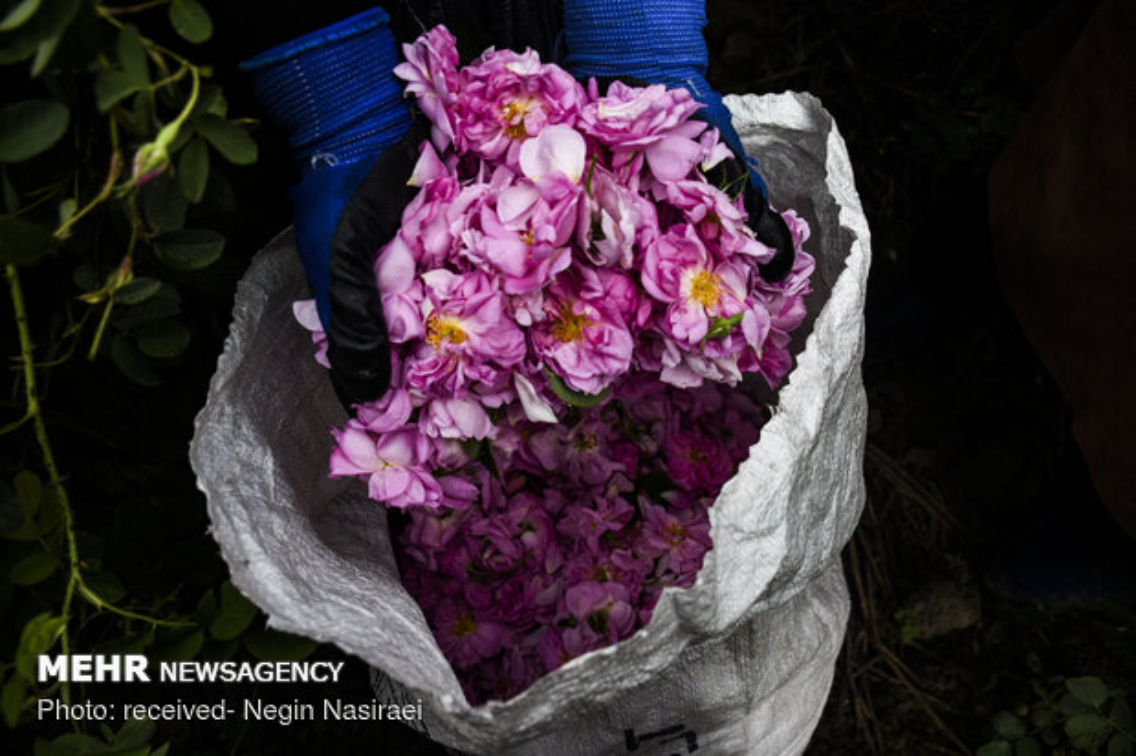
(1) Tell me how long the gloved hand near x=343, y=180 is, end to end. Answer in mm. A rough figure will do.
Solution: 225 millimeters.
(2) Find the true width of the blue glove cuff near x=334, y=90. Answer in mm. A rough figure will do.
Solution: 83 millimeters.
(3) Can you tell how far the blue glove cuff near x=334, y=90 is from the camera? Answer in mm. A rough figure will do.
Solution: 732 millimeters.
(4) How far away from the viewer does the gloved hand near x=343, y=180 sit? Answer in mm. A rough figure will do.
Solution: 742 millimeters.
